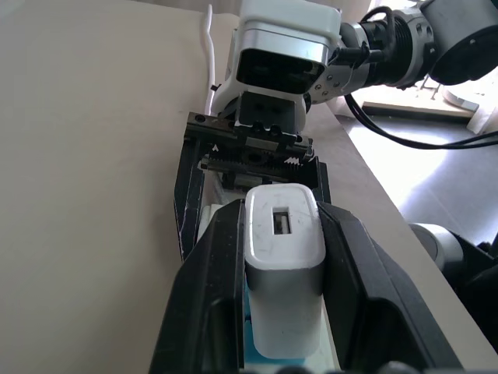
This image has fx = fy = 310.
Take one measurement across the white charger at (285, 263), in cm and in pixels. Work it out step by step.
True size ≈ 5.8 cm
Opposite edges: (285, 184), (285, 358)
Apparent size = 358 − 184 = 174 px
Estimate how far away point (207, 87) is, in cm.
34.2
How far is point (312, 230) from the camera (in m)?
0.086
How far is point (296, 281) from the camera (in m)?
0.080
